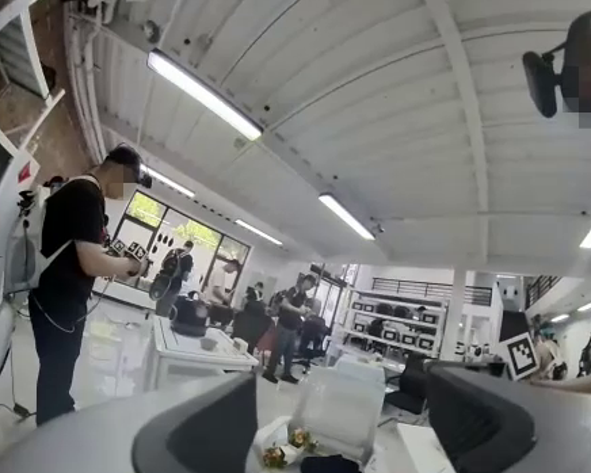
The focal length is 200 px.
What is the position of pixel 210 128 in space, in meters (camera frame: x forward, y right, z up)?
(2.618, -1.143, 1.431)

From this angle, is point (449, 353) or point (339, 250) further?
point (339, 250)

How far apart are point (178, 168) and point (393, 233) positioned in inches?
158.94

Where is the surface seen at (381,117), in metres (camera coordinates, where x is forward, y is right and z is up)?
(1.665, 0.723, 1.124)

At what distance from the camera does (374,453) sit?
1.935 feet

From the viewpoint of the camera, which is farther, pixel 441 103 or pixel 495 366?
pixel 441 103

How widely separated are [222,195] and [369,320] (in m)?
3.754

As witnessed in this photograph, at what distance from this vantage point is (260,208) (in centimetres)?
447.1

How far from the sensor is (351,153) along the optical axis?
2.228 m

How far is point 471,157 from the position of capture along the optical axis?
1.501 metres

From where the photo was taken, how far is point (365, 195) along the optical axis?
2.822m

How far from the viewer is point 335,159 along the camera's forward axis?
7.917 feet

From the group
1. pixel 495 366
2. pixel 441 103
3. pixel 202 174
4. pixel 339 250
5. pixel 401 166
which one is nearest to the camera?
pixel 495 366

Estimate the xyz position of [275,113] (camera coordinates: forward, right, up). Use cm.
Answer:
(210.6, -24.8, 130.9)

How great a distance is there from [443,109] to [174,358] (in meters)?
2.504

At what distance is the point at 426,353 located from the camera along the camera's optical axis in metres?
2.386

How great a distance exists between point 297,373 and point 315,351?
1.789 feet

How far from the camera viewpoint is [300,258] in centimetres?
545.8

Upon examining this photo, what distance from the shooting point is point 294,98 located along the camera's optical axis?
1855mm

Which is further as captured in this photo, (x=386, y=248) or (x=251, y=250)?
(x=251, y=250)

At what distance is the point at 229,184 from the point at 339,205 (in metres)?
2.346

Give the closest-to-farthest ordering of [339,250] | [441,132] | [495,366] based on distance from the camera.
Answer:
1. [495,366]
2. [441,132]
3. [339,250]

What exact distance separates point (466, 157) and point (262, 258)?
4805 millimetres
